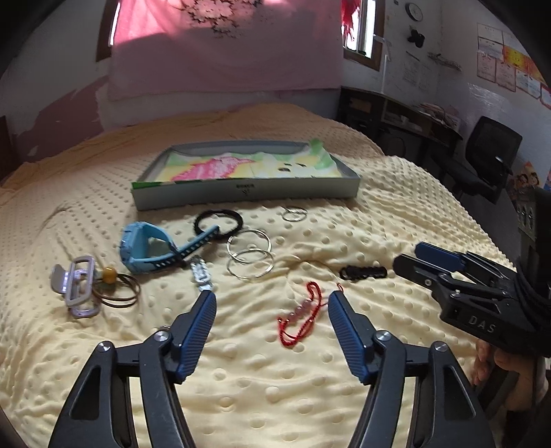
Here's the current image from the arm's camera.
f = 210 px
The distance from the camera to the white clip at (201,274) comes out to 18cm.
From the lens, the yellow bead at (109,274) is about 17cm away.
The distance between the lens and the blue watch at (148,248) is 21cm.
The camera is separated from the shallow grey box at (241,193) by 28cm.
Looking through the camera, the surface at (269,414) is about 10cm away.
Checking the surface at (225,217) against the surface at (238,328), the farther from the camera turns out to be the surface at (225,217).
